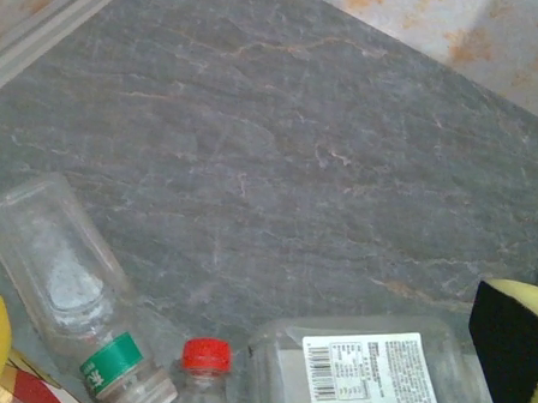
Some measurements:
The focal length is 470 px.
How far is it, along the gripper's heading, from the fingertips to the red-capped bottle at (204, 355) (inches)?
About 5.0 in along the axis.

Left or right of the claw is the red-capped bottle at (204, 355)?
Left, as far as I can tell.

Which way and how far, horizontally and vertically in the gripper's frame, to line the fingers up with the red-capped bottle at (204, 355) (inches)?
The gripper should go 0.8 in to the left and 6.8 in down.

